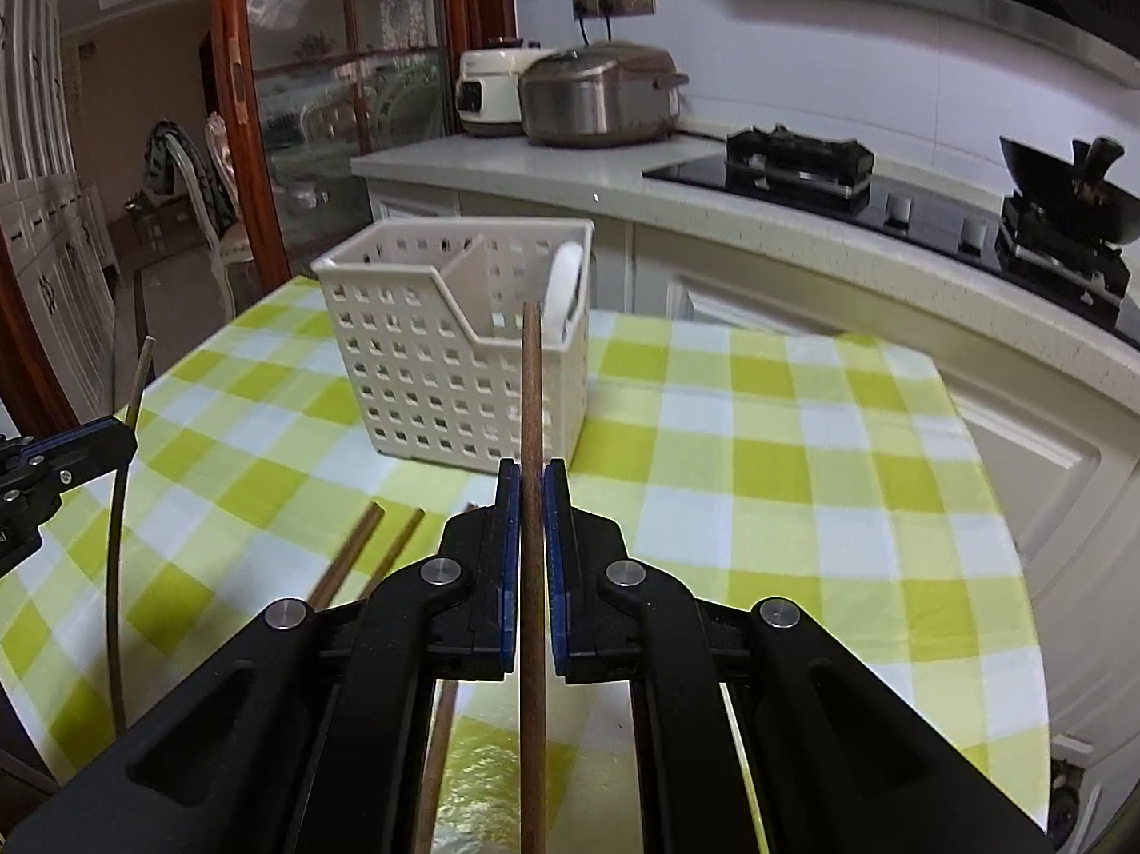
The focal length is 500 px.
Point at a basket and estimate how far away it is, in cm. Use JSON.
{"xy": [425, 301], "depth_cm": 25.5}
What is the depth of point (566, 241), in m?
0.295
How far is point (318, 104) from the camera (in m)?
1.098
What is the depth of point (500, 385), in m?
0.272
